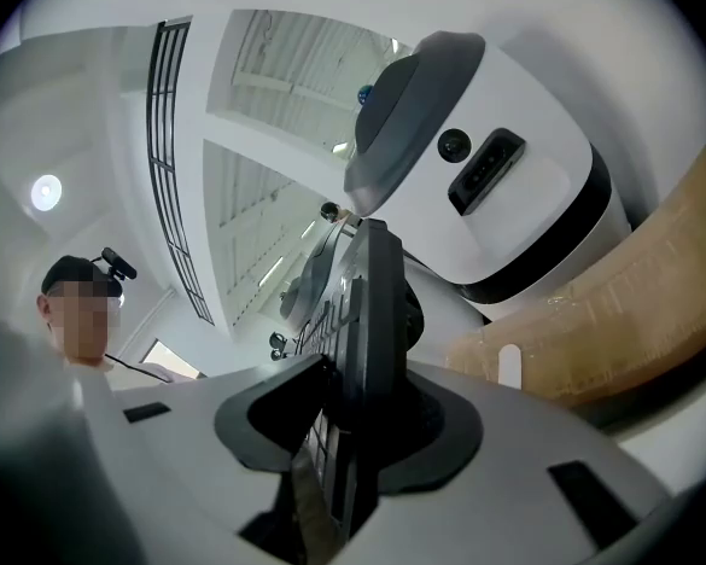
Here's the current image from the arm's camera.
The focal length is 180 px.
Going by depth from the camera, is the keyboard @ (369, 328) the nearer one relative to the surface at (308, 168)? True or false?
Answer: true
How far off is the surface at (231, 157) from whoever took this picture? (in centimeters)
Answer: ~159.9 centimeters
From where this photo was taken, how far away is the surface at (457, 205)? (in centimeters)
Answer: ~27.9 centimeters
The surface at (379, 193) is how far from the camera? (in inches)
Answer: ~12.5 inches
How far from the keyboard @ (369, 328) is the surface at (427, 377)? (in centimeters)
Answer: ~3.8 centimeters
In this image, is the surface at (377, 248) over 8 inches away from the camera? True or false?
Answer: false
